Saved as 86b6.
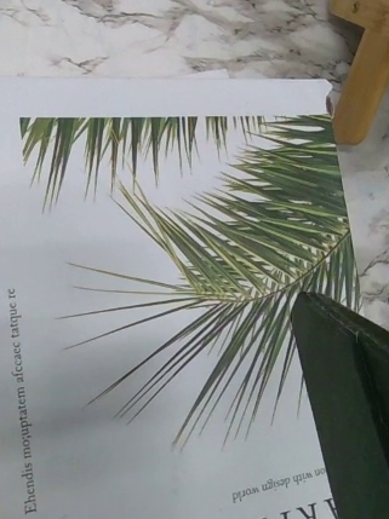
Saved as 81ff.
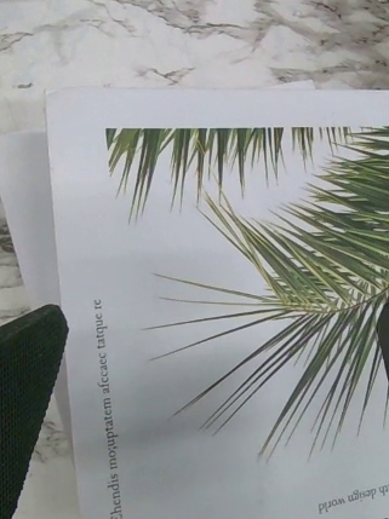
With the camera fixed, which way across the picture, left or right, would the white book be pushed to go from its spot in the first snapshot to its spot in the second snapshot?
right
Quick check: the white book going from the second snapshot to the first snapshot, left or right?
left
